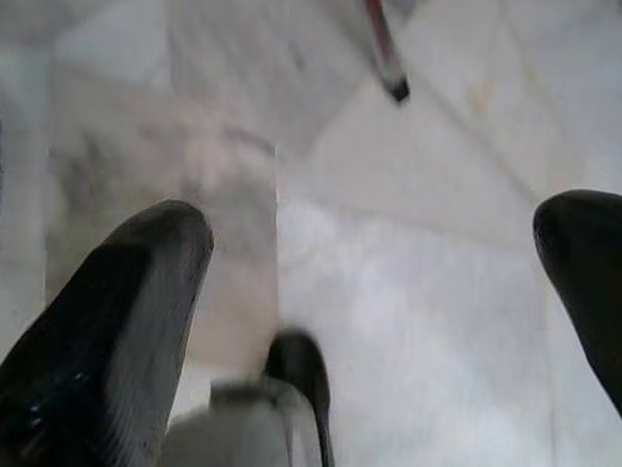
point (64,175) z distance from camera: 667mm.
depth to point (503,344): 614mm.
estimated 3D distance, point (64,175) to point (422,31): 509mm.
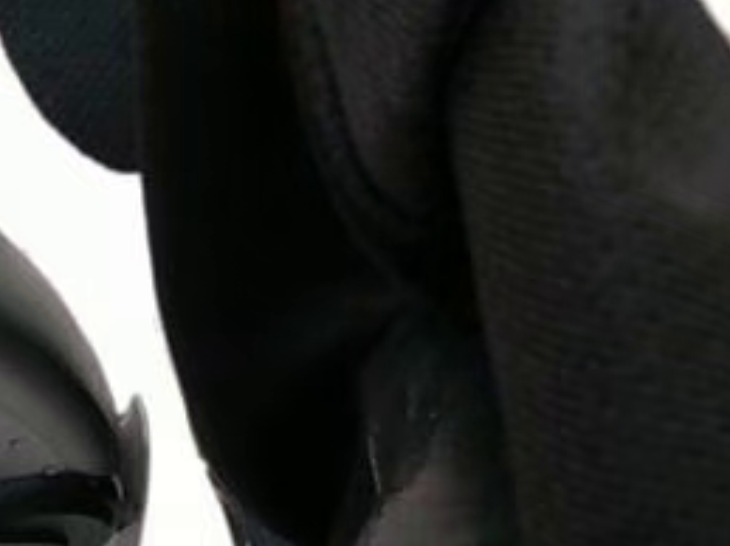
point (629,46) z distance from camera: 58mm.
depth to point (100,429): 456mm.
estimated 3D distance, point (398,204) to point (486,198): 8mm.
